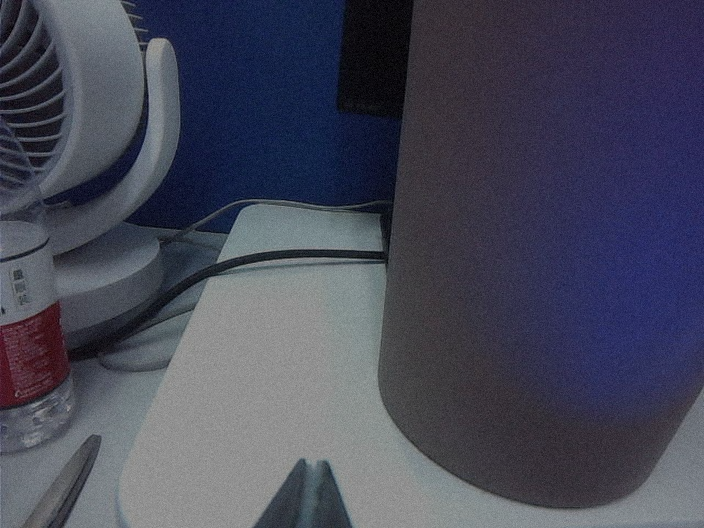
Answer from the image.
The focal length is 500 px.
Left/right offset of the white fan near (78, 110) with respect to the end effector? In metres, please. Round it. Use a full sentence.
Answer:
Compared with the fingertips, the white fan near (78, 110) sits off to the side by 0.18 m left.
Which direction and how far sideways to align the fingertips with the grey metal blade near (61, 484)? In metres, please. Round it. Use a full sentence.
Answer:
The left-right offset of the grey metal blade near (61, 484) with respect to the end effector is 0.16 m left.
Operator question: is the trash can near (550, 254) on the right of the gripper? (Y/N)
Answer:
Y
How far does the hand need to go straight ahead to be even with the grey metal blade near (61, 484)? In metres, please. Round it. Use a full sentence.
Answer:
To be level with the grey metal blade near (61, 484), the gripper must still advance 0.12 m.
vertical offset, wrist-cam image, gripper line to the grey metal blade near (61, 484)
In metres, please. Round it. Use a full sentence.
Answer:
For the arm to point straight at the grey metal blade near (61, 484), its up/down shift in the gripper's own frame is 0.17 m down.
